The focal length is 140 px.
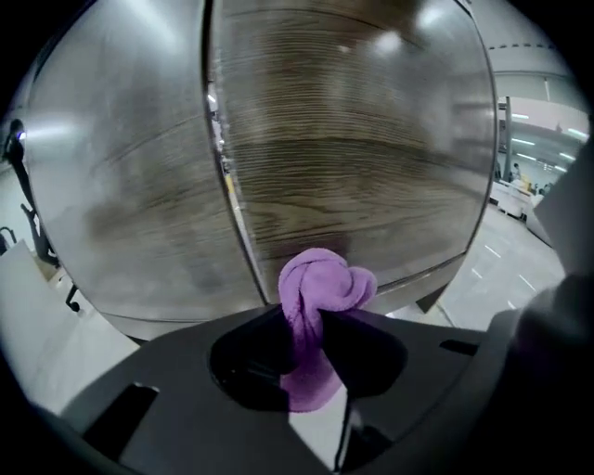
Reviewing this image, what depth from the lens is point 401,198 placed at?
0.106 m

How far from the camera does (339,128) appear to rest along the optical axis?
8.6cm

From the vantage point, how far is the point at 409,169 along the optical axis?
10.2cm

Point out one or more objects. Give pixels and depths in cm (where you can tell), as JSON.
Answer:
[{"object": "wooden cabinet", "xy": [353, 166], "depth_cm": 9.4}, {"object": "purple cloth", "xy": [326, 284]}]

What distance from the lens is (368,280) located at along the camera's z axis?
0.331ft

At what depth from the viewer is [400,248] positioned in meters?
0.128

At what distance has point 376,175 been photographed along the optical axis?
101 mm

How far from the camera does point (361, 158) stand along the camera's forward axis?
0.089 metres

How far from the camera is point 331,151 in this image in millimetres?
86

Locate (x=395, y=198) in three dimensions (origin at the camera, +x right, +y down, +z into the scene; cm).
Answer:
(8.3, -3.3, 10.6)

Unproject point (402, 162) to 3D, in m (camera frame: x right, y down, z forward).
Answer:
(0.092, -0.067, 0.101)
